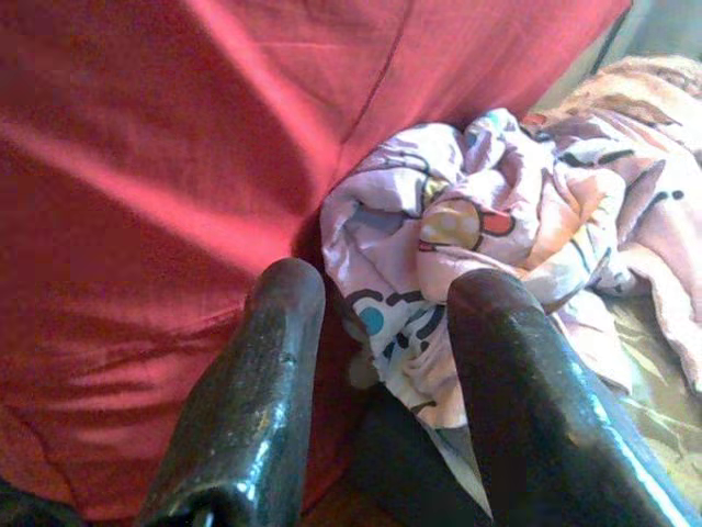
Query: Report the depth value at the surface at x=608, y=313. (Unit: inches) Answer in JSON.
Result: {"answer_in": 15.5}
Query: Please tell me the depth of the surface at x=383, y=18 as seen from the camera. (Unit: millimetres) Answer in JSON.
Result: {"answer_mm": 259}
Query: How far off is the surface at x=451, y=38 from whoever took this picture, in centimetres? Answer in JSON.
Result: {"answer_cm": 35.6}
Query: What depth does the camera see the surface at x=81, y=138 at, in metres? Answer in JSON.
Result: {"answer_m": 0.176}
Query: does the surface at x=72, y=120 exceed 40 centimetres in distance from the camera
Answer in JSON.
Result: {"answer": false}
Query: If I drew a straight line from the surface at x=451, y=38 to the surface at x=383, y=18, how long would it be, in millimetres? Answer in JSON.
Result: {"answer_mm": 122}
